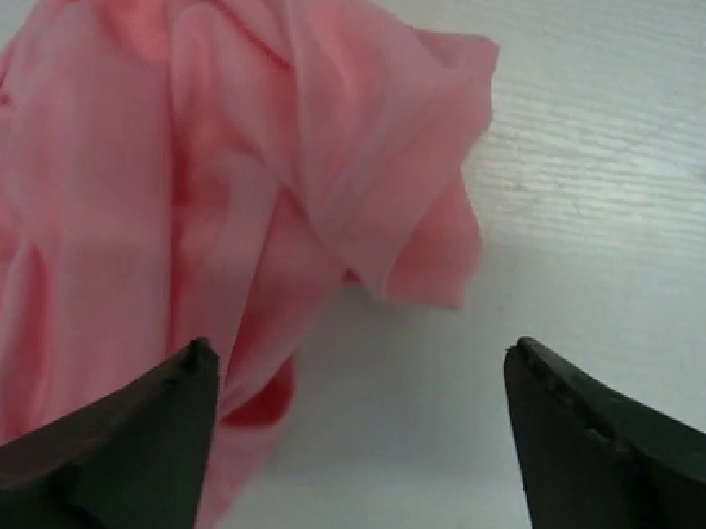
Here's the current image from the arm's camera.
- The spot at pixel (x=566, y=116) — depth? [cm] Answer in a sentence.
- The spot at pixel (x=566, y=116) appears at a camera distance of 20.8 centimetres.
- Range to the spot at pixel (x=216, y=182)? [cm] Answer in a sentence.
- The camera depth at the spot at pixel (x=216, y=182) is 19.7 centimetres.
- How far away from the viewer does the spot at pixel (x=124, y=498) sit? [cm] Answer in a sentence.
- The camera's distance to the spot at pixel (x=124, y=498) comes out to 9.2 centimetres.
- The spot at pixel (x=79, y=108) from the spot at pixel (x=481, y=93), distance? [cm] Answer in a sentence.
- distance from the spot at pixel (x=79, y=108) to the spot at pixel (x=481, y=93) is roughly 11.9 centimetres
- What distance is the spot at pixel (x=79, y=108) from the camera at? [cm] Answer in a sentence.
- The spot at pixel (x=79, y=108) has a depth from the camera of 18.3 centimetres.
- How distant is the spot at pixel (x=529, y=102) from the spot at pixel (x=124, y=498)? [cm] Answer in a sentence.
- The distance from the spot at pixel (x=124, y=498) to the spot at pixel (x=529, y=102) is 17.2 centimetres.
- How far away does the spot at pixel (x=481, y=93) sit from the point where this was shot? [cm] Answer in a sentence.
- Seen from the camera, the spot at pixel (x=481, y=93) lies at a depth of 19.5 centimetres.
